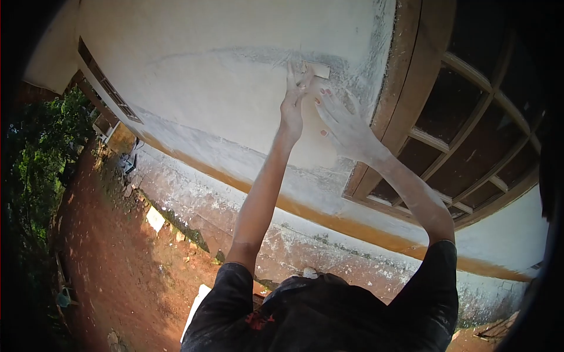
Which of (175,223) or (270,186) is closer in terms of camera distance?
(270,186)

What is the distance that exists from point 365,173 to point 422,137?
283mm

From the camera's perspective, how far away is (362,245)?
1.44 m

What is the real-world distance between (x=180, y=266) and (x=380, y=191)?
7.052 ft

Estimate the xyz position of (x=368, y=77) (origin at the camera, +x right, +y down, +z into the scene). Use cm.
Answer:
(18.3, -20.6, 29.9)

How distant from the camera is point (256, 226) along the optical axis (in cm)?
35.9

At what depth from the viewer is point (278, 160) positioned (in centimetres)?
34.2

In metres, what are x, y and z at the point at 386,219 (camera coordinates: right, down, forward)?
(0.589, 0.239, 0.849)

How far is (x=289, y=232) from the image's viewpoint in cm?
160.4

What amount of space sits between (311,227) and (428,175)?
126.2 cm

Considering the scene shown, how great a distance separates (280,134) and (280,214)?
58.60 inches

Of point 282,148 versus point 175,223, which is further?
point 175,223

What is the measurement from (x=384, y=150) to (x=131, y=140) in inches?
165.88

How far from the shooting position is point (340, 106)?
345 millimetres

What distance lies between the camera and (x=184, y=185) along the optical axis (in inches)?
81.16

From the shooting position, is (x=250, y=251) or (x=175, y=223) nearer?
(x=250, y=251)

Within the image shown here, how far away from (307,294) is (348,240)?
4.076 feet

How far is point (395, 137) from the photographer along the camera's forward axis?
0.40 metres

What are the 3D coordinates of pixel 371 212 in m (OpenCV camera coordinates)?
(0.490, 0.191, 0.864)

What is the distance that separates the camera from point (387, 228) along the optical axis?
931 millimetres

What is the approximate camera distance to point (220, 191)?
189.5 centimetres
